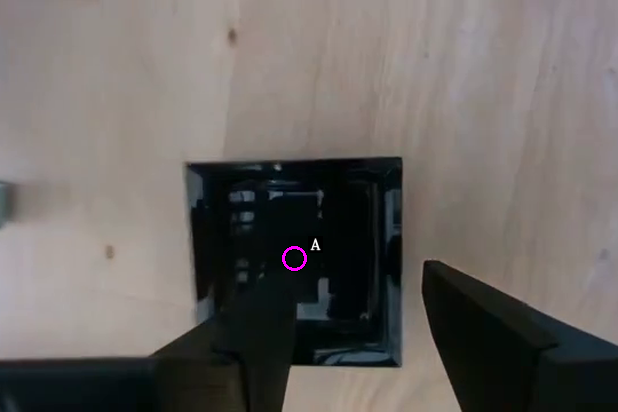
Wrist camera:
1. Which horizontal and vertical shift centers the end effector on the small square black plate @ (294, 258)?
left: 0.7in, up: 0.1in
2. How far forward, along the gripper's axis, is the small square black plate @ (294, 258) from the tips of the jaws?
0.3in
